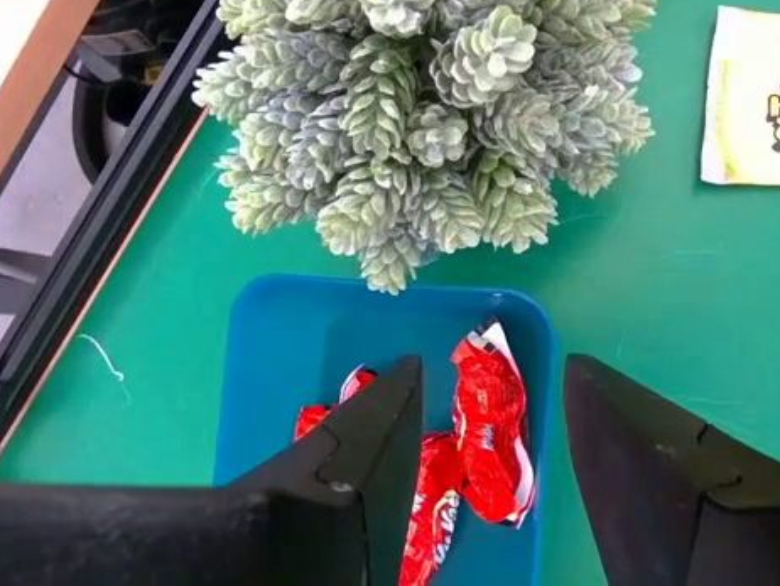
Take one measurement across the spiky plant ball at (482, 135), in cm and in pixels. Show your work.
Actual size ≈ 13.8 cm
Opposite edges: (233, 135), (650, 135)
Size in the image = 650 - 233 = 417 px
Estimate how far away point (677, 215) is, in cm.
24.0
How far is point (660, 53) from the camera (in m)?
0.249
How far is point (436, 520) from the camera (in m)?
0.235
